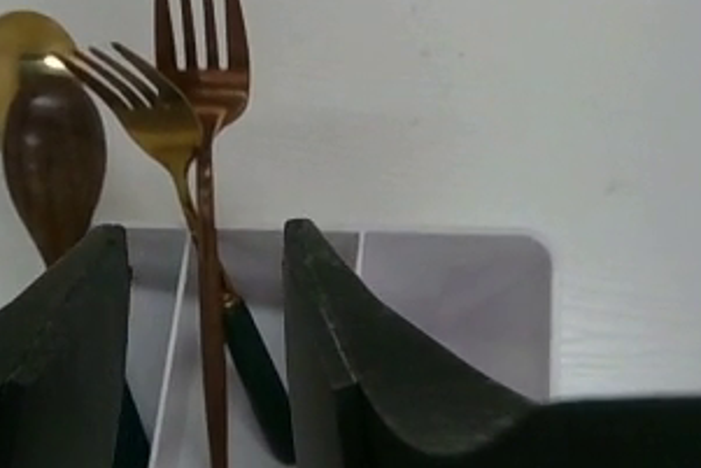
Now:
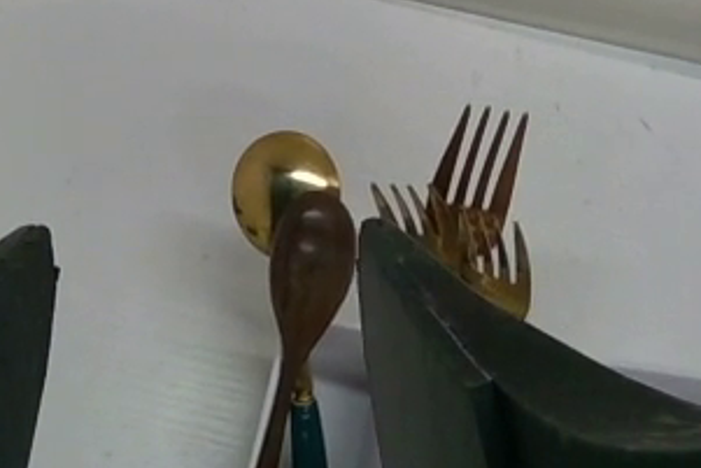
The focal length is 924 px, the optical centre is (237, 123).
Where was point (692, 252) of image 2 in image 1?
[546, 90]
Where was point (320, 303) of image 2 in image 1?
[70, 204]
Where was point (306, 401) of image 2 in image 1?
hidden
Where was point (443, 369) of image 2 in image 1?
on the gripper
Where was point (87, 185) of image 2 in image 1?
out of view
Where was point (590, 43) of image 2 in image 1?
out of view
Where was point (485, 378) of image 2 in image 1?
on the gripper
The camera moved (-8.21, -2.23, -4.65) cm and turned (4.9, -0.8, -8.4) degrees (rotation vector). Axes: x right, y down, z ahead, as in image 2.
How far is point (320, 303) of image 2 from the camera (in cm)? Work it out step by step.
In image 1: (70, 204)
Lens distortion: small
Without the rotation = (70, 204) rotated by (-4.9, 0.8, 8.4) degrees = (66, 259)
Disparity in x = 66 − 320 = -254 px
Pixels from centre = 66 − 237 = -171 px
Depth = (focal length × move right − pixels from centre × move ahead) ÷ disparity = (924 × (-8.21) − (-171) × (-4.65)) ÷ (-254) = (-7586.04 − 795.15) ÷ (-254) = -8381.19 ÷ (-254) = 33.0 cm
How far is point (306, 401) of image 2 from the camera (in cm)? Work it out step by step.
In image 1: hidden, so can't triangulate
Depth by eye ≈ 34.1 cm
